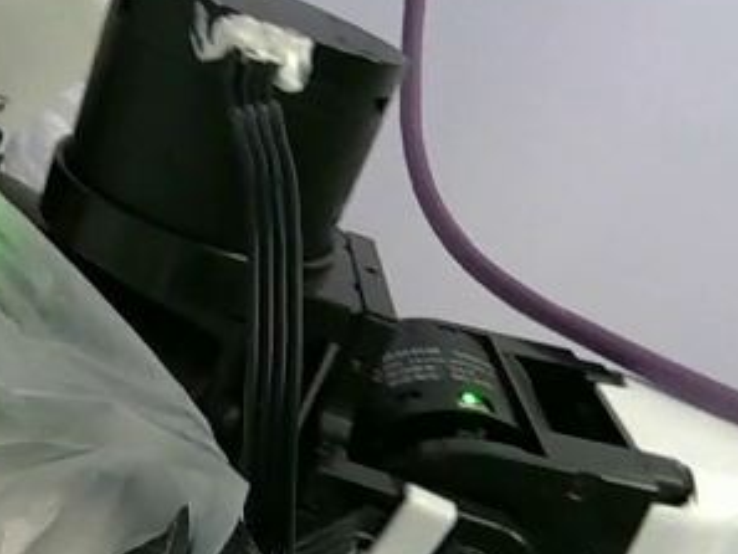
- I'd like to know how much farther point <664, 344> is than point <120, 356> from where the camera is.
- 38.8 centimeters
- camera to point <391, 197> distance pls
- 52.4 centimeters
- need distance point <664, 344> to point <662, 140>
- 11.5 centimeters
